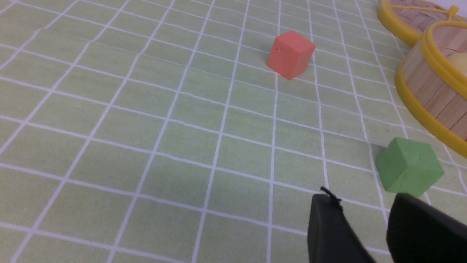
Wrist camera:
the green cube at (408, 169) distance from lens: 26.6 cm
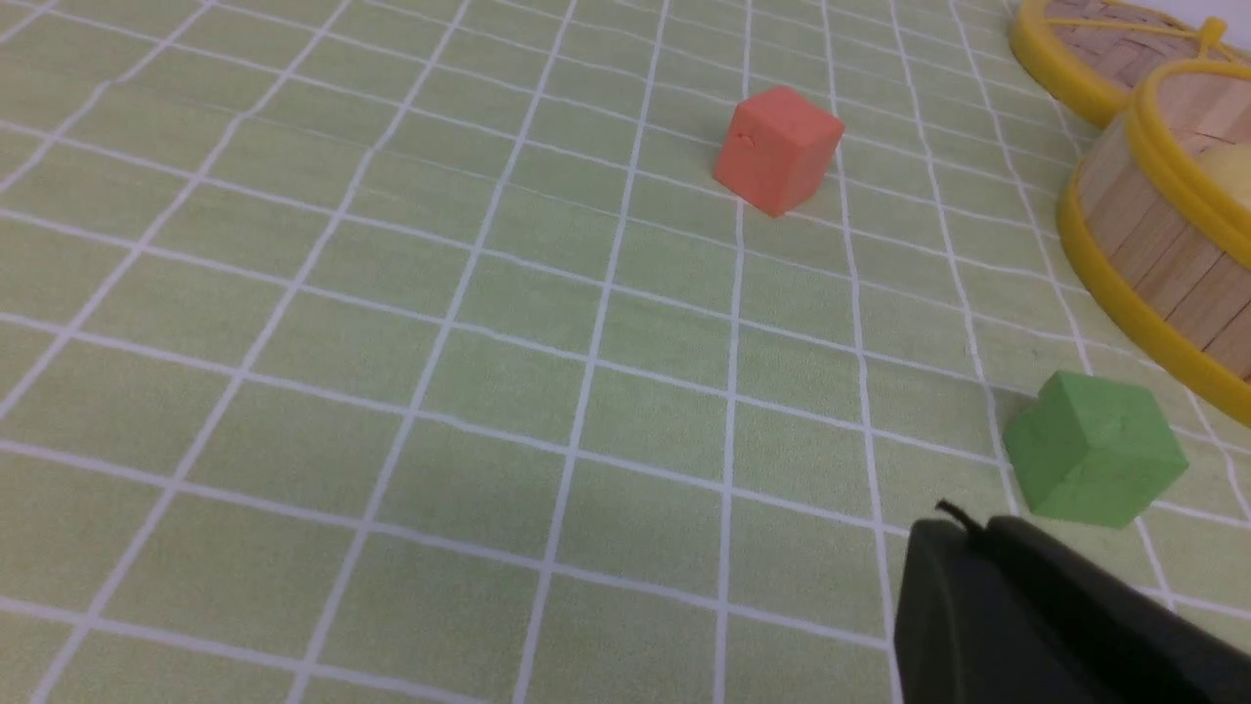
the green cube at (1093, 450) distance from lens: 26.6 cm
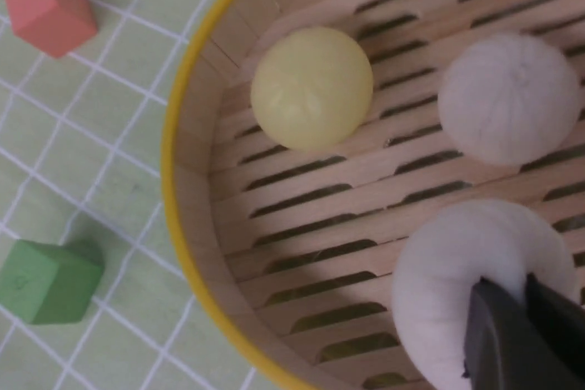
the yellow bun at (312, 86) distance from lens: 21.0 cm
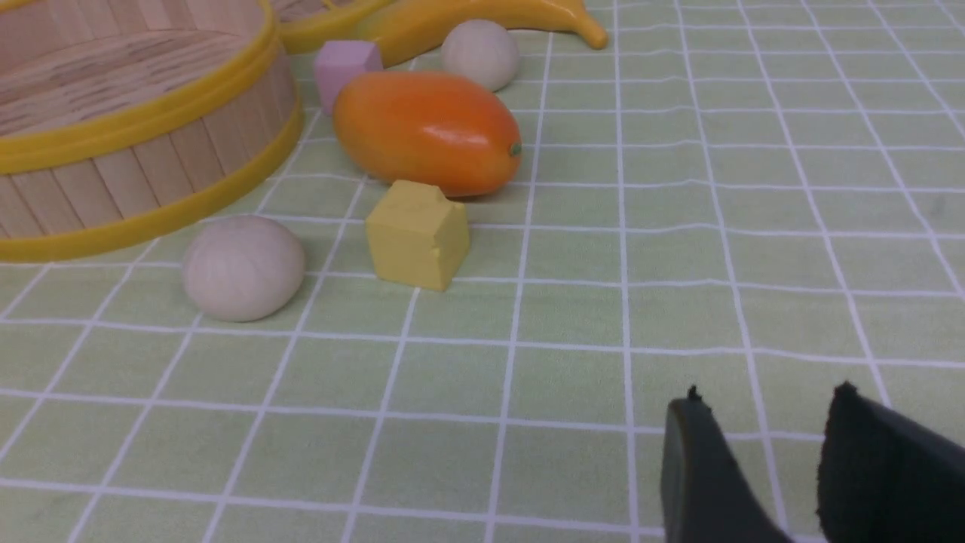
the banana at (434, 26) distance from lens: 49.4 cm
